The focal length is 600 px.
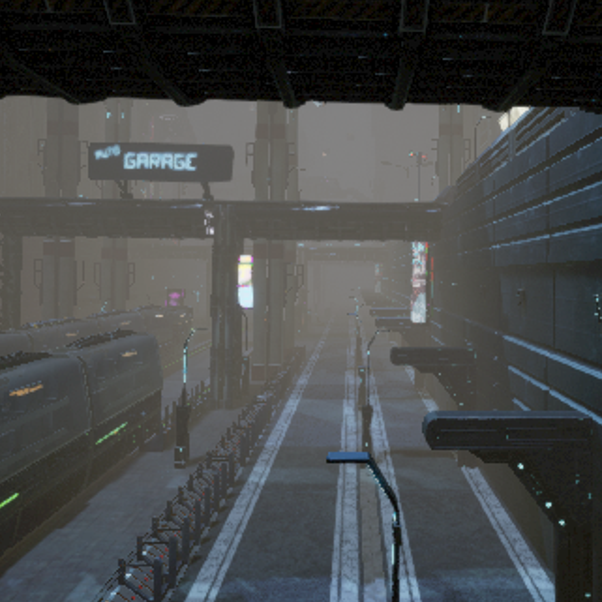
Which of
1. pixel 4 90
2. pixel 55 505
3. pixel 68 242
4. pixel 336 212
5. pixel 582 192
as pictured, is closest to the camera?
pixel 4 90

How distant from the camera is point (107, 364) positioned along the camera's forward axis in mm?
26187

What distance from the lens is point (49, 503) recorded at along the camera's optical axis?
20903 mm

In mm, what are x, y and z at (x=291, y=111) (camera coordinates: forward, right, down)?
(54556, -660, -17631)

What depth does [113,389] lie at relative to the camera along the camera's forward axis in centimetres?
3044

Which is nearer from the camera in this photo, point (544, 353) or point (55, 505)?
point (544, 353)

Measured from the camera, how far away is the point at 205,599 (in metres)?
15.6

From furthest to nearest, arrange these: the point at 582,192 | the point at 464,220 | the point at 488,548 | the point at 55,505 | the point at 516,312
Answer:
the point at 464,220 > the point at 55,505 > the point at 516,312 > the point at 488,548 > the point at 582,192

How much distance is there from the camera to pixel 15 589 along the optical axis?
1651cm

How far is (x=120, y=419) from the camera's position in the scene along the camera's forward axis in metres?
26.4

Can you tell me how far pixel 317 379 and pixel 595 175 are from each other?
35.4 metres

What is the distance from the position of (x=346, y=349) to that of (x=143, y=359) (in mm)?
35515

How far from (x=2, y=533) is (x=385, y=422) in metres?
19.3

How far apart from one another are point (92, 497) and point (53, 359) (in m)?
5.14

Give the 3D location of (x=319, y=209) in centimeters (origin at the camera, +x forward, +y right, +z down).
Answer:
(3482, 124, -549)

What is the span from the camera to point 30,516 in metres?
19.8

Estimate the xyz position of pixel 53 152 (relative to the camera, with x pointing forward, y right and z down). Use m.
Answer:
(46.51, -18.16, -11.29)

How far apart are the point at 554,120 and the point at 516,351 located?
718 cm

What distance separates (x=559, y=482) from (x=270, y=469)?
14.6 meters

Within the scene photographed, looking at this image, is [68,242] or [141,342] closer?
[141,342]

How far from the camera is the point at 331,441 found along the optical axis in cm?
2927

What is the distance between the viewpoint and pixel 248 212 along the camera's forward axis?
35.0 meters

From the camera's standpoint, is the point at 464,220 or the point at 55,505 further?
the point at 464,220
